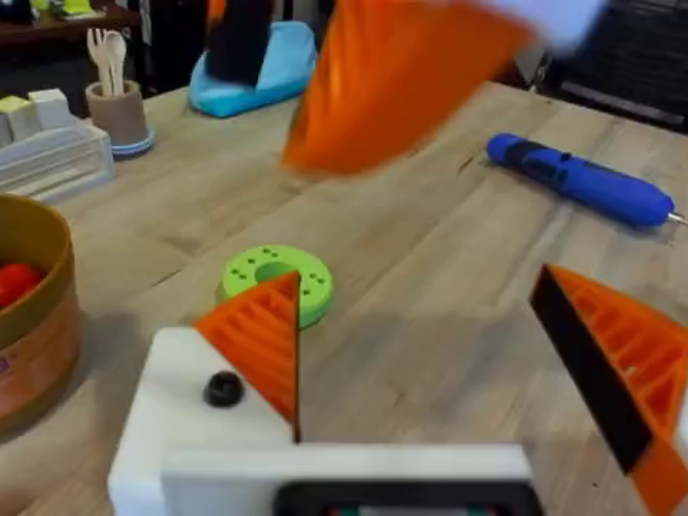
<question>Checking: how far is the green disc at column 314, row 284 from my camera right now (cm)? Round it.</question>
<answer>approx. 41 centimetres</answer>
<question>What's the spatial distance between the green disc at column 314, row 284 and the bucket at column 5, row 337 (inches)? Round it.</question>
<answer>approx. 9 inches</answer>
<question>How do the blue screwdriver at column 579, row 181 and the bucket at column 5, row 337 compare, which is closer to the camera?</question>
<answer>the bucket</answer>
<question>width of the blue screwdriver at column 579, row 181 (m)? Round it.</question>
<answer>approx. 0.04 metres</answer>
